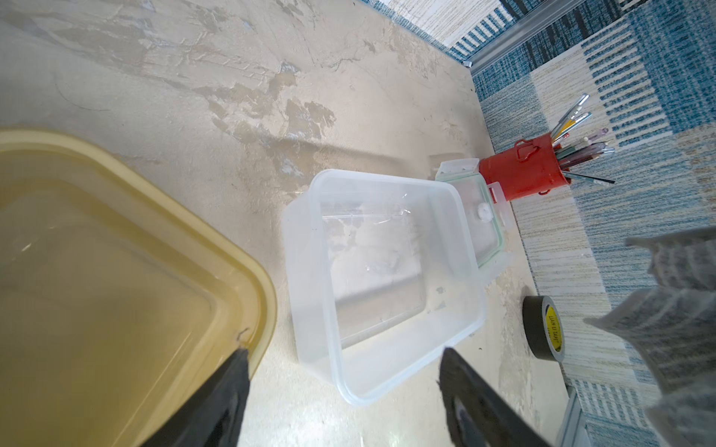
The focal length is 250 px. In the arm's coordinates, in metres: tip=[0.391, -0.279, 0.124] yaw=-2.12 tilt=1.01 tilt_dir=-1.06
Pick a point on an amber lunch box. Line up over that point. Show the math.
Amber lunch box: pixel (116, 270)
Where the gripper would land: (252, 340)
Error right in the image ≈ -0.080 m
Error up in the image ≈ 0.037 m
Image right, in the arm's axes = (cos(yaw), sin(yaw)) = (cos(-2.12), sin(-2.12)) = (-0.522, -0.853)
Image up, in the arm's axes = (-sin(yaw), cos(yaw)) = (0.853, -0.522)
Move = error right × image right + error up × image up = -0.080 × (-0.522, -0.853) + 0.037 × (0.853, -0.522) = (0.073, 0.049) m
Goal = tip + move = (0.391, -0.279) + (0.073, 0.049) = (0.464, -0.230) m
Length of the move = √(0.073² + 0.049²) = 0.088 m
Lined up before the move (within 0.02 m)? 0.088 ≥ 0.02, so no
